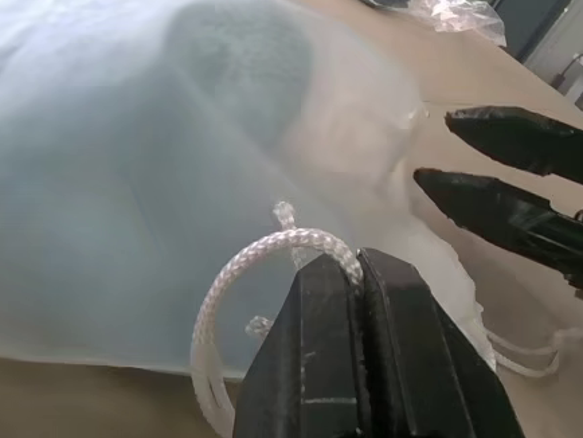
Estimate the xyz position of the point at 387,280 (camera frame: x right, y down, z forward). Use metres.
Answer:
(0.014, 0.009, 0.079)

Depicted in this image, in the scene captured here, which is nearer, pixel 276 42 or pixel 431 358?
pixel 431 358

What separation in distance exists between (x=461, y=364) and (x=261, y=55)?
0.102 metres

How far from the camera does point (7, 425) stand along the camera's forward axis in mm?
100

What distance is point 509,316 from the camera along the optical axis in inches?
8.55

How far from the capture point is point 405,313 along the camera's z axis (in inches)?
2.78

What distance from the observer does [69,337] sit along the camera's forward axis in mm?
111

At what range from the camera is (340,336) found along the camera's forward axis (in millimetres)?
67

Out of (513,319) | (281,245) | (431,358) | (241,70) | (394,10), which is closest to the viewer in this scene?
(431,358)

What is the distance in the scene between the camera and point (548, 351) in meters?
0.211

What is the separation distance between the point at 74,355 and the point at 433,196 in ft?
0.475

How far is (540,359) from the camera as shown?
0.204m

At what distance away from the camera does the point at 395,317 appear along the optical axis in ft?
0.229

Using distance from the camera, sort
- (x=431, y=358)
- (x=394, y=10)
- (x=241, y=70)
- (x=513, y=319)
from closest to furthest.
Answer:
1. (x=431, y=358)
2. (x=241, y=70)
3. (x=513, y=319)
4. (x=394, y=10)

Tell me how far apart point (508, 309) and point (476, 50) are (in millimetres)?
453

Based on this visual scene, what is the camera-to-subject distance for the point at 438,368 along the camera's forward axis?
0.206 feet

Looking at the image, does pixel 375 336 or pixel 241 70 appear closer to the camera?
pixel 375 336

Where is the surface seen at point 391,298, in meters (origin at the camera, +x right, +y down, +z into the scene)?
(0.014, 0.011, 0.074)

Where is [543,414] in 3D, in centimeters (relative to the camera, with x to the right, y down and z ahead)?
(8.8, 6.8, 18.0)

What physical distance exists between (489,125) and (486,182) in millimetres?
42

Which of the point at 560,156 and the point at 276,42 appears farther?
the point at 560,156

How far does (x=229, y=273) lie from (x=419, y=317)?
4.1cm
